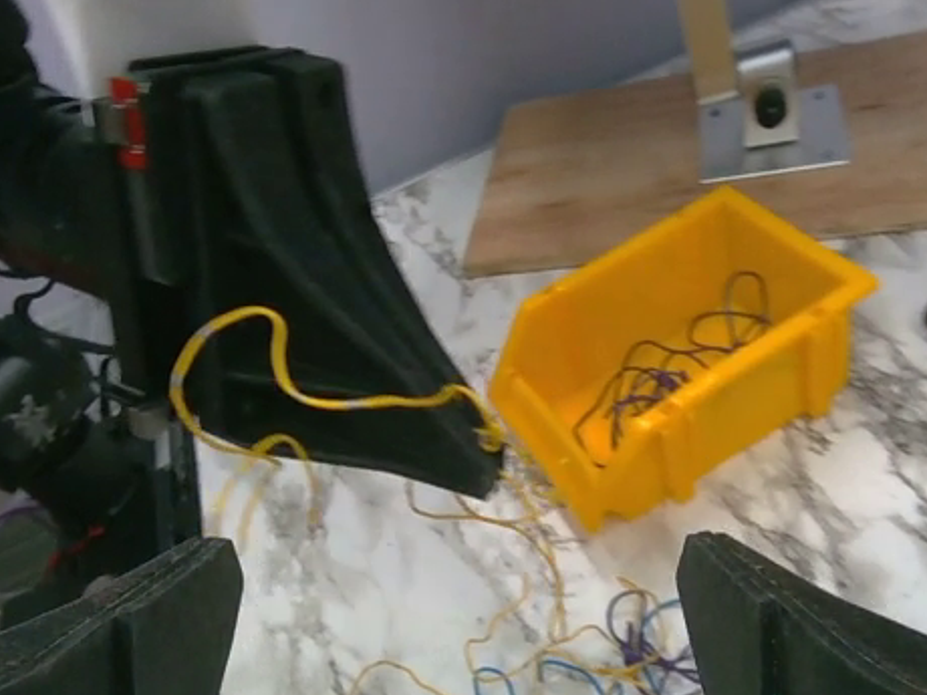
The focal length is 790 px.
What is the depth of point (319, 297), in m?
0.201
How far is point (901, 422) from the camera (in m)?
0.414
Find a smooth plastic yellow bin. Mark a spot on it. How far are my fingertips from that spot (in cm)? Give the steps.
Where the fingertips would meet: pixel (456, 552), depth ≈ 14.9 cm
Smooth plastic yellow bin: pixel (666, 276), depth ≈ 46.3 cm
Ahead = object depth − fingertip depth = 46.3 − 14.9 = 31.4 cm
Right of the fingertips ≈ 11.0 cm
Down from the fingertips ≈ -11.9 cm
Total distance = √(ahead² + right² + down²) = √(31.4² + 11.0² + (-11.9)²) = 35.3 cm
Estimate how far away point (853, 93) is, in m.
0.578
